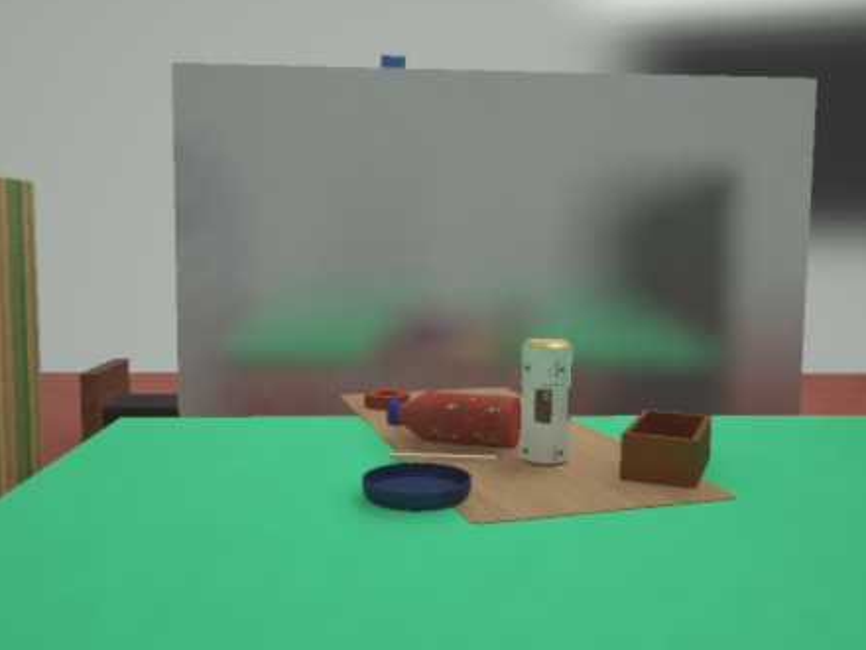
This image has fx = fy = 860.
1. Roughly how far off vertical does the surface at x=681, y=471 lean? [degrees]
0°
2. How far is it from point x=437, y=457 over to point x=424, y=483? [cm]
10 cm
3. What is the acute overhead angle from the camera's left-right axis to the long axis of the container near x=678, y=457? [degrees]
66°
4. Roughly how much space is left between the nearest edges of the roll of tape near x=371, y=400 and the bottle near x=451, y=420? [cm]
15 cm
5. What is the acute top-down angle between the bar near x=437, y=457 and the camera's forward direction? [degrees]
83°
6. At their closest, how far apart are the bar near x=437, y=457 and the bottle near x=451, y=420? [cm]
4 cm
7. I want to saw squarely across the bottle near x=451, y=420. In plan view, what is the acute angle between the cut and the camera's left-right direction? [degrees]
71°
